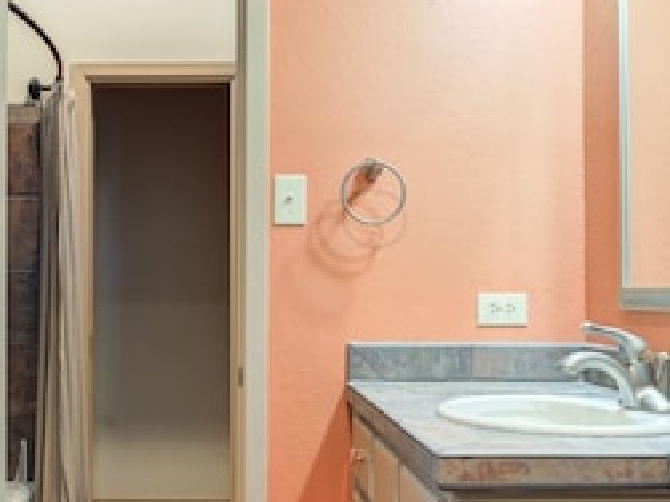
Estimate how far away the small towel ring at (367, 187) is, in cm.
203.5
